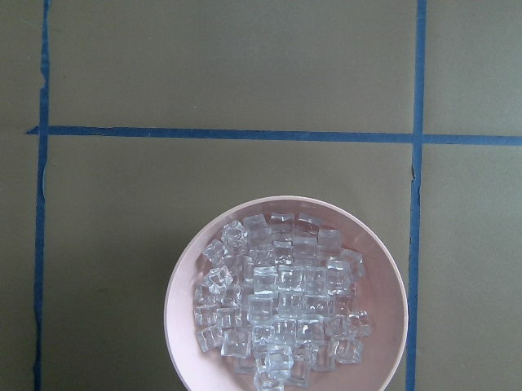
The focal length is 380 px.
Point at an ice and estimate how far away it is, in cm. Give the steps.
Location: (236, 338)
Edge pixels: (234, 356), (238, 329)
Span in pixels = sqrt((238 - 234)**2 + (356 - 329)**2) = 27 px
True span ~ 2.6 cm
Depth = focal length * true span / span in pixels = 380 * 2.6 / 27 = 36.6 cm
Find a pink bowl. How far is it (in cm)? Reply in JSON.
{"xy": [204, 371], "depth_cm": 34.3}
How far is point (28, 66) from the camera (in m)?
0.407
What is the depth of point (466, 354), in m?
0.408
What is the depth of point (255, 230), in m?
0.356
